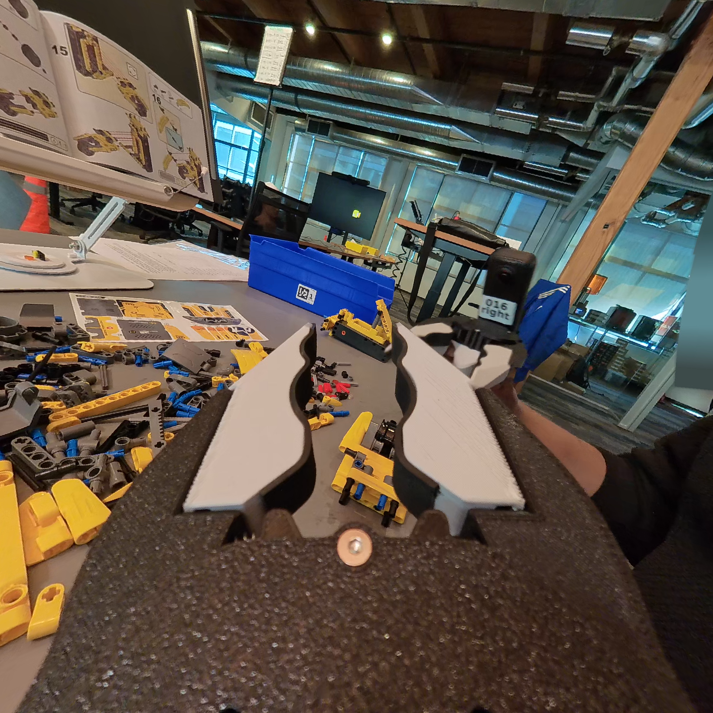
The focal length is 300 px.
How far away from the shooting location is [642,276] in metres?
4.770

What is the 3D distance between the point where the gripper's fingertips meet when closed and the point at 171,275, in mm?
515

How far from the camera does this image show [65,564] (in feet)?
0.428

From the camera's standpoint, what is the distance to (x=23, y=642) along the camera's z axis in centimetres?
10.7

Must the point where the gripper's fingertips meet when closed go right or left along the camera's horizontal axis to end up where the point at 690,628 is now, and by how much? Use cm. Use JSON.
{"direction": "right", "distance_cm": 23.0}

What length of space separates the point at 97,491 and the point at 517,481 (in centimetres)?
19.5

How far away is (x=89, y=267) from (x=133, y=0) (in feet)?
1.053

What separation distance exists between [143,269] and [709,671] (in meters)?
0.753

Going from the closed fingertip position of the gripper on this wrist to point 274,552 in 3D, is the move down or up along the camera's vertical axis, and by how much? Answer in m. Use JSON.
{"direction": "down", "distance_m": 0.048}

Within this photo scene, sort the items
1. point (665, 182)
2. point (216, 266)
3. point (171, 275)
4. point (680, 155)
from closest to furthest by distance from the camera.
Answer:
point (171, 275), point (216, 266), point (680, 155), point (665, 182)

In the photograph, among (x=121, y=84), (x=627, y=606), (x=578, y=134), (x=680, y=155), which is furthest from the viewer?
(x=578, y=134)

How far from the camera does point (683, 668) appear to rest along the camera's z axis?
7.79 inches

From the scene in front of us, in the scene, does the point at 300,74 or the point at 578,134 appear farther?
the point at 300,74

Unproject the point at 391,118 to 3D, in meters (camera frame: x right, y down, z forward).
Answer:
(0.579, -3.891, 4.886)

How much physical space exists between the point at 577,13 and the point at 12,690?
3314 millimetres

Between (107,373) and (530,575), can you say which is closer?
(530,575)

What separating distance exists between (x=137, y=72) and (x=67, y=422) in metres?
0.412

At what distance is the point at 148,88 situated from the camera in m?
0.362

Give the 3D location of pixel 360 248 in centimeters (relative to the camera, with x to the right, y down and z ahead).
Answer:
(6.3, -159.8, 443.0)

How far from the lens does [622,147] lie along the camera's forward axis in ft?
10.326

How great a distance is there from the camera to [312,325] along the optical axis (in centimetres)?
13.6

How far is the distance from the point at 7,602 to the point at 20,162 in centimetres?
35.9

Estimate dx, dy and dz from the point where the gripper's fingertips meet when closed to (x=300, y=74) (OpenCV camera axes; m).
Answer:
(-0.867, -4.327, 4.458)

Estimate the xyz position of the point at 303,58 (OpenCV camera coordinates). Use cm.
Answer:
(-80.1, -448.7, 449.9)

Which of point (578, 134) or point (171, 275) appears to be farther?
point (578, 134)

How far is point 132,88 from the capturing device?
34.3 cm

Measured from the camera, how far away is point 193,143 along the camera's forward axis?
432 millimetres
